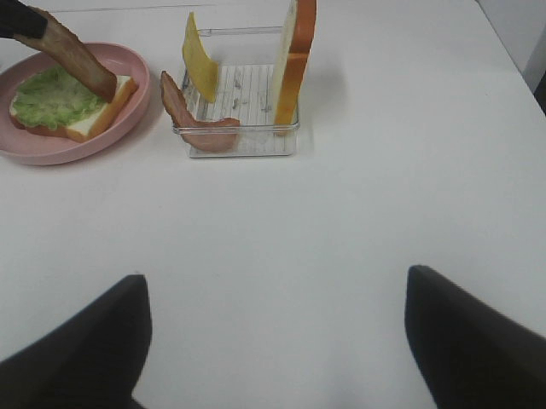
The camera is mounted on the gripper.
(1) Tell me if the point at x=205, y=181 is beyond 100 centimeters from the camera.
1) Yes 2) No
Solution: 2
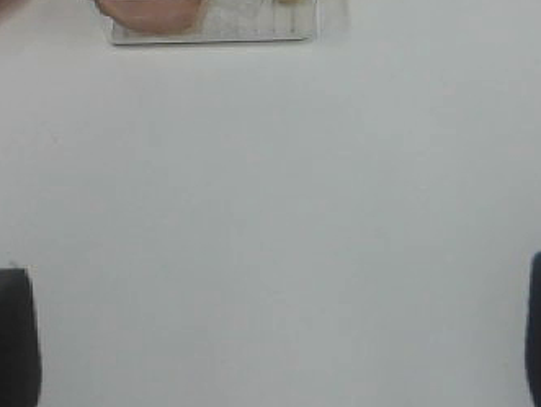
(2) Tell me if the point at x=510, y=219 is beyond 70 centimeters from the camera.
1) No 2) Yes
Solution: 1
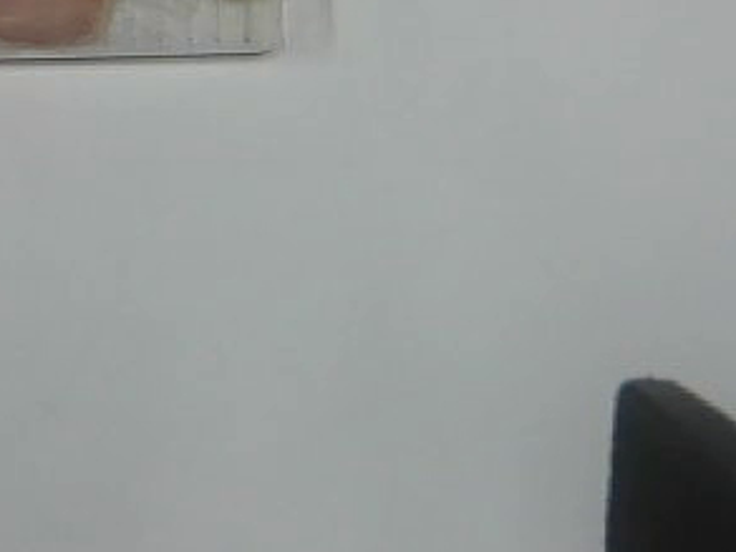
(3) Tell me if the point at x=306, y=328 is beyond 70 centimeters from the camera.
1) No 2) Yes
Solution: 1
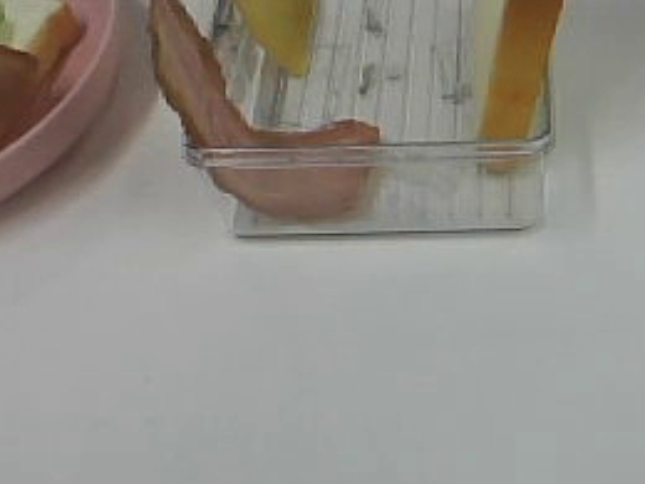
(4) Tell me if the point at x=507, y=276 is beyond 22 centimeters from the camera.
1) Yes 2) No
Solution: 1
